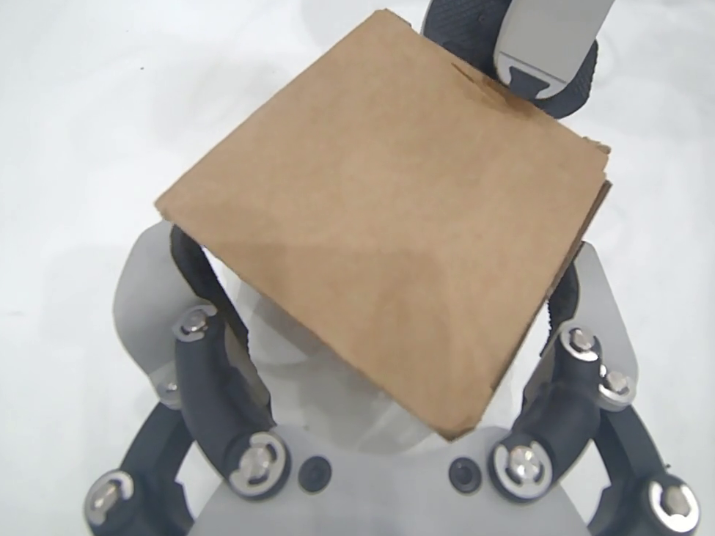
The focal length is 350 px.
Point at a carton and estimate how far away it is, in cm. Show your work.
Location: (386, 231)
Opposite edges: (275, 94), (540, 305)
Span in pixels = √((540 - 275)² + (305 - 94)²) = 339 px
Actual span ≈ 8.7 cm
Distance = focal length · actual span / span in pixels = 350 · 8.7 / 339 = 9.0 cm
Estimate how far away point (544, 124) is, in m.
0.11
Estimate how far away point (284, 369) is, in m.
0.14
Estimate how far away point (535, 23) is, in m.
0.08
